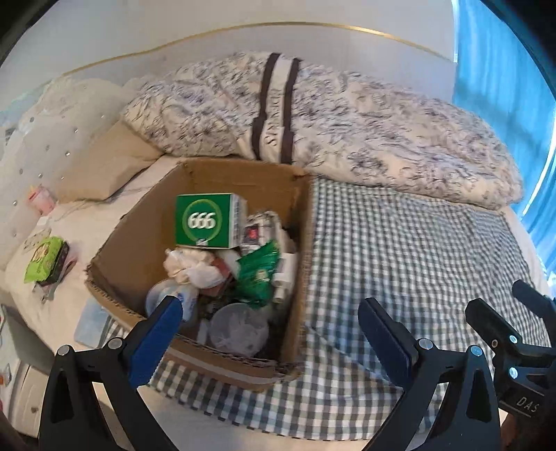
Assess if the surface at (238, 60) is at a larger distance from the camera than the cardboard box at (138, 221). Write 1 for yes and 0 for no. 1
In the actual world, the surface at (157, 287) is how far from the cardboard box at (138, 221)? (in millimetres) 102 mm
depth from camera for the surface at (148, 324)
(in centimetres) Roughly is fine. 8 cm
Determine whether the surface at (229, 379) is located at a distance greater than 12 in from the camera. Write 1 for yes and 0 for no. 0
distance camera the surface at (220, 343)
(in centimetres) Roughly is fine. 18 cm
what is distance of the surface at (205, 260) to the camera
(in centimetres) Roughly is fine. 30 cm
